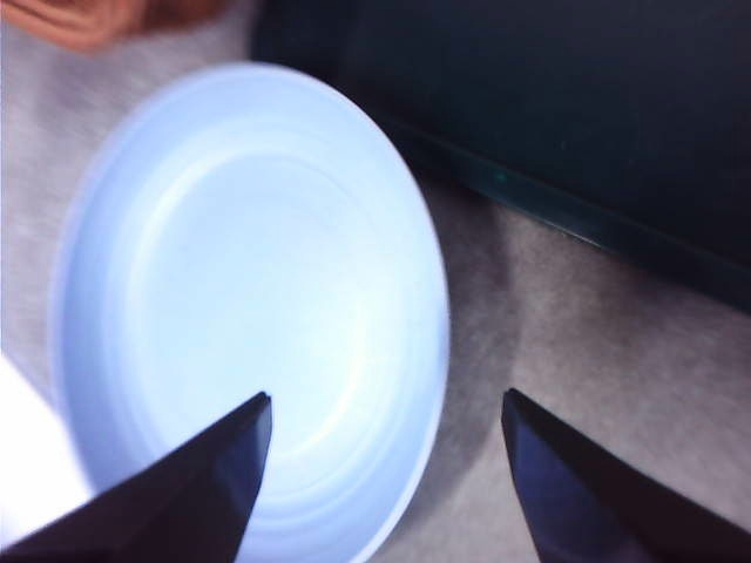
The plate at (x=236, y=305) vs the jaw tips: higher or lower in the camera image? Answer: higher
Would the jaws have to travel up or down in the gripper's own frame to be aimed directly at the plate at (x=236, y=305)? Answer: down
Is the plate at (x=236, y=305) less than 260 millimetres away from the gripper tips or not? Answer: yep
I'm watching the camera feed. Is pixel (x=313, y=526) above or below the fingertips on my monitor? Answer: below
